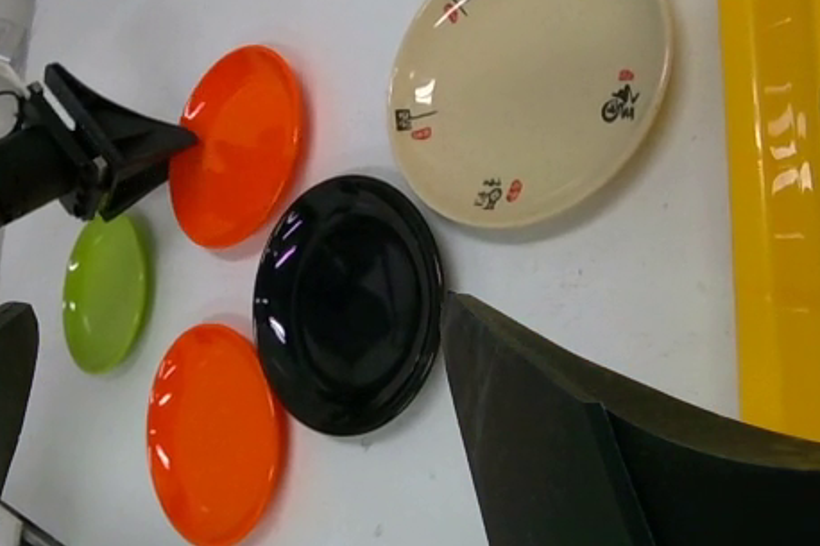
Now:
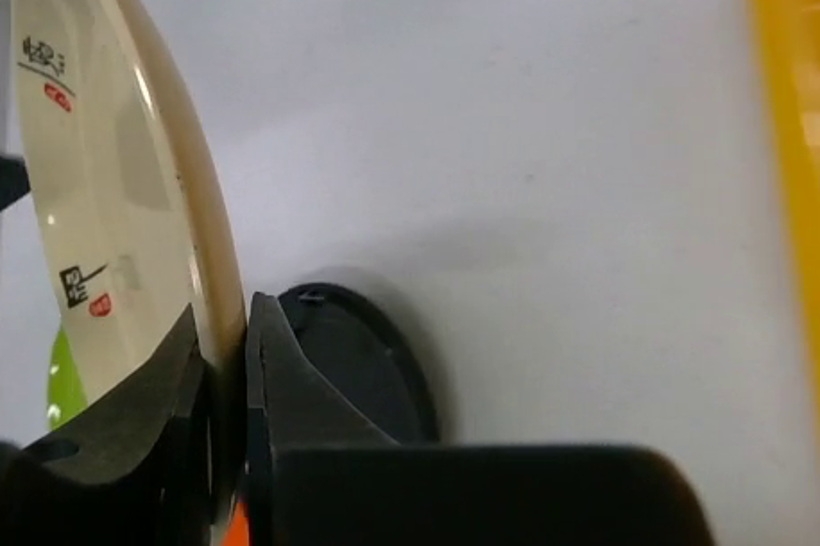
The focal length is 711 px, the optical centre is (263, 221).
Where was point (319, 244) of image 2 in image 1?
[348, 148]
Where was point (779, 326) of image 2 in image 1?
[713, 192]
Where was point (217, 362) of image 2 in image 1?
on the gripper
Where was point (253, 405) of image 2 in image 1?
on the gripper
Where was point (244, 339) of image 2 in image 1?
on the gripper
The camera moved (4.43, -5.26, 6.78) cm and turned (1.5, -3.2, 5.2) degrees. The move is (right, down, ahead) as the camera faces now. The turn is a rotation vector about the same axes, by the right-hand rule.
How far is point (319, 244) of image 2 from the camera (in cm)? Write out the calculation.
Same point in image 1: (348, 148)
Lens distortion: small
With the camera's turn undone = (348, 148) rotated by (-1.5, 3.2, -5.2) degrees = (382, 157)
Parallax in y = 157 − 244 = -87 px
Pixels from centre = 157 − 221 = -64 px
Depth = (focal length × move down − pixels from centre × move ahead) / parallax = (711 × (-5.26) − (-64) × 6.78) / (-87) = (-3739.86 − (-433.92)) / (-87) = -3305.94 / (-87) = 38.0 cm
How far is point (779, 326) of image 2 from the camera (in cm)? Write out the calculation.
Same point in image 1: (713, 192)
Lens distortion: too large to triangulate
Depth ≈ 20.5 cm
